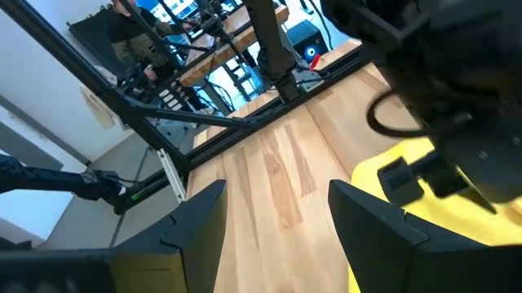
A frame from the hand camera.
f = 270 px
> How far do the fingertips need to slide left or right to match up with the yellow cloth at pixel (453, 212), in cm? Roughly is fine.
right 23
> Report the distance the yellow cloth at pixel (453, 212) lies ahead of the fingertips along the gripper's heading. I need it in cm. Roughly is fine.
18
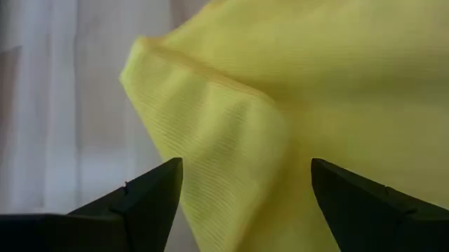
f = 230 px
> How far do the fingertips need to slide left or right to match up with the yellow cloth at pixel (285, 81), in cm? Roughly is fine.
right 2
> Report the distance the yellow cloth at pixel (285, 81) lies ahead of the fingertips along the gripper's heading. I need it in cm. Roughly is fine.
3
